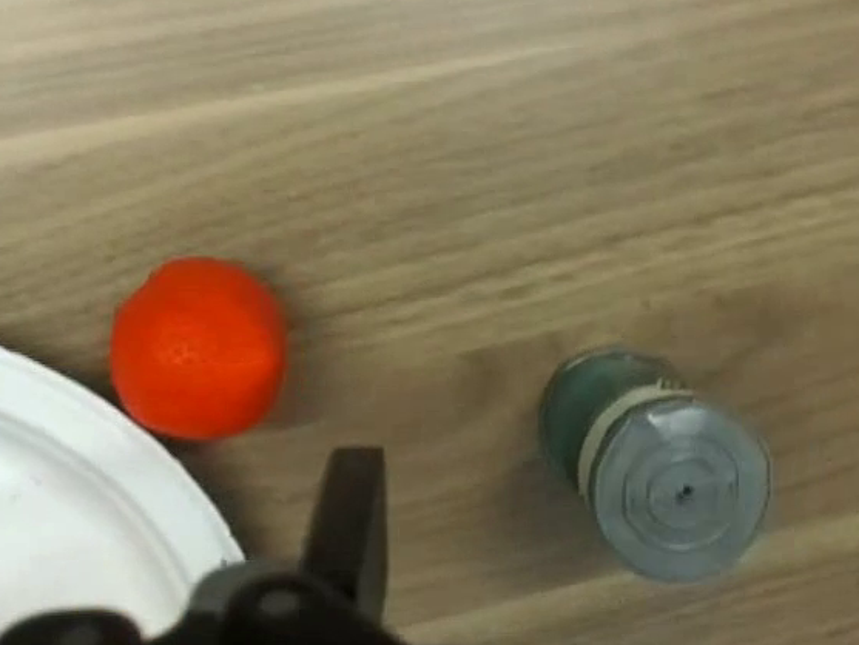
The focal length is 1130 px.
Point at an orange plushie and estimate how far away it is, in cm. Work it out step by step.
Location: (202, 330)
Opposite edges: (198, 258), (198, 439)
Size in pixels = 439 - 258 = 181 px
Real size: about 4.5 cm
Distance = focal length * real size / size in pixels = 1130 * 4.5 / 181 = 28.1 cm
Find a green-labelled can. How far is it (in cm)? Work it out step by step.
Location: (654, 454)
Opposite edges: (599, 526), (701, 398)
Size in pixels = sqrt((701 - 599)^2 + (526 - 398)^2) = 164 px
Real size: about 3.8 cm
Distance = focal length * real size / size in pixels = 1130 * 3.8 / 164 = 26.2 cm
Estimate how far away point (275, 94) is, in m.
0.300
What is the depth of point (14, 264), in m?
0.299
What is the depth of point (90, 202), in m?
0.298
